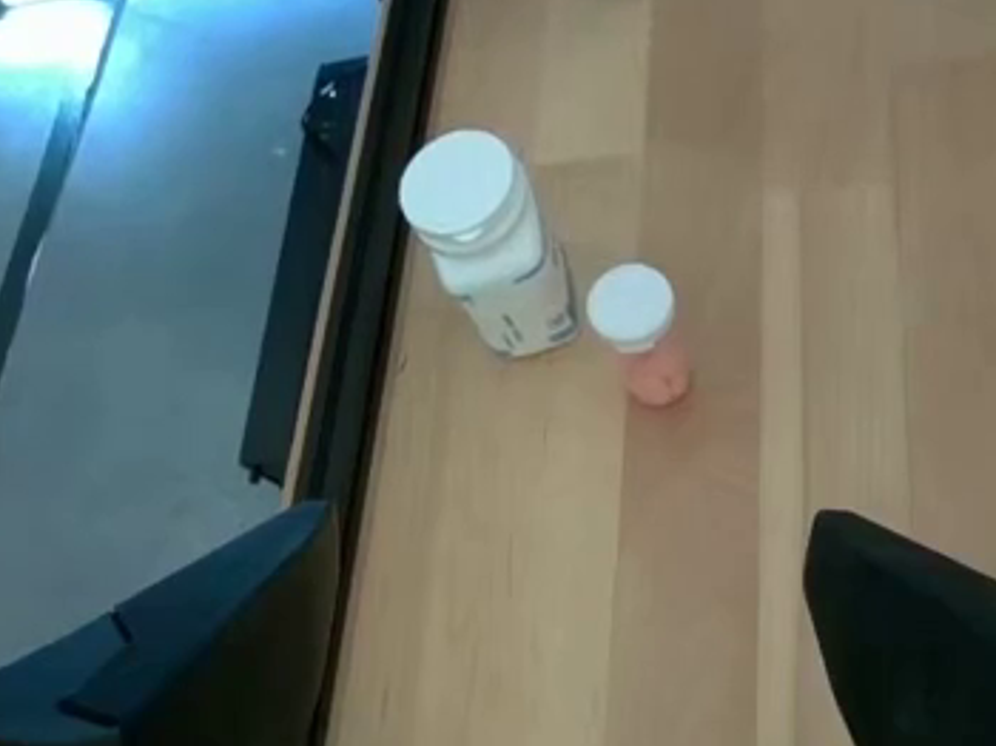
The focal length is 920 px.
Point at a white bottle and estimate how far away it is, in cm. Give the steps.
Position in the image: (468, 195)
Edge pixels: (440, 271), (539, 221)
Size in pixels = √((539 - 440)² + (271 - 221)²) = 111 px
True size ≈ 3.6 cm
Distance from the camera = focal length × true size / size in pixels = 920 × 3.6 / 111 = 29.8 cm
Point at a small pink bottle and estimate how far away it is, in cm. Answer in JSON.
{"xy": [633, 294], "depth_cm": 28.2}
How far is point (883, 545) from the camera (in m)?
0.092
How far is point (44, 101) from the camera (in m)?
1.987
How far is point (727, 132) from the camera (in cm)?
36.6
